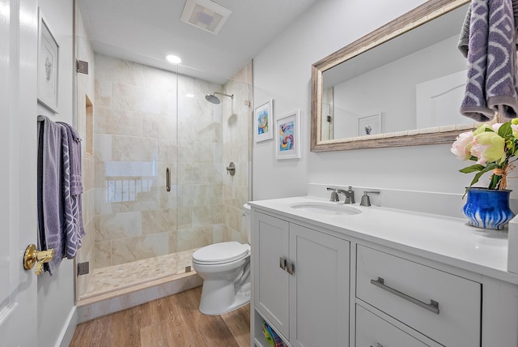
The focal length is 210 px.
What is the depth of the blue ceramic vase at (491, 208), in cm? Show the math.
Edges: (462, 211), (512, 211)
Real span ~ 17.0 cm
Apparent span = 512 - 462 = 50 px
Distance from the camera = focal length * real span / apparent span = 210 * 17.0 / 50 = 71.4 cm
